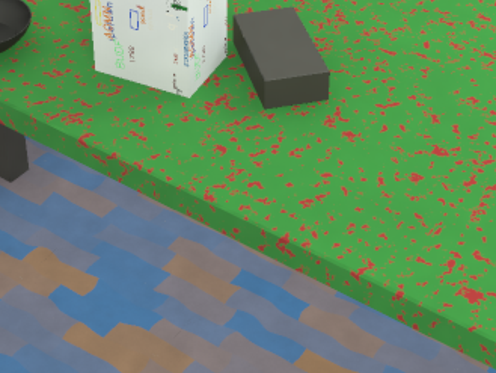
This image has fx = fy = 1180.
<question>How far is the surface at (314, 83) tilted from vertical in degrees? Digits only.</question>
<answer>0</answer>
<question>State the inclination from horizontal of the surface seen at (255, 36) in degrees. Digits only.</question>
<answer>1</answer>
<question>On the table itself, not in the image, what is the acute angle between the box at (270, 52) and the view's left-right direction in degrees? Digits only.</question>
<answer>75</answer>
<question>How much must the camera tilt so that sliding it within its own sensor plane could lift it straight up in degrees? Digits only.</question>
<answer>40</answer>
